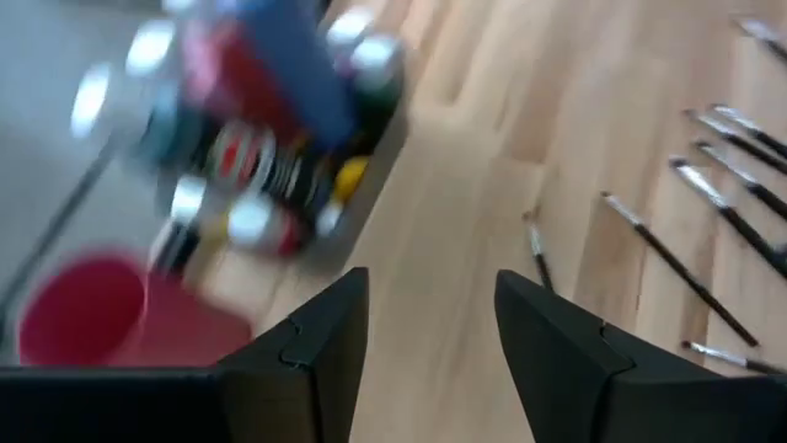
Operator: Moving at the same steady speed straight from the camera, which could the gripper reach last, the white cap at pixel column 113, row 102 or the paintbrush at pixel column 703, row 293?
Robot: The paintbrush
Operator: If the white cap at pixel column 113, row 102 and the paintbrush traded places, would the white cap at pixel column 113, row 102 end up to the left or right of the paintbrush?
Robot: Right
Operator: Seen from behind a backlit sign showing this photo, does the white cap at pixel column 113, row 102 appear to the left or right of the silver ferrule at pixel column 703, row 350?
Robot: Right
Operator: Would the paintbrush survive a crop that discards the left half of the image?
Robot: Yes
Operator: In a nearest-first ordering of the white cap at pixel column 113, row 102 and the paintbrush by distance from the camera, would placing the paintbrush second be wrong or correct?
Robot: Correct
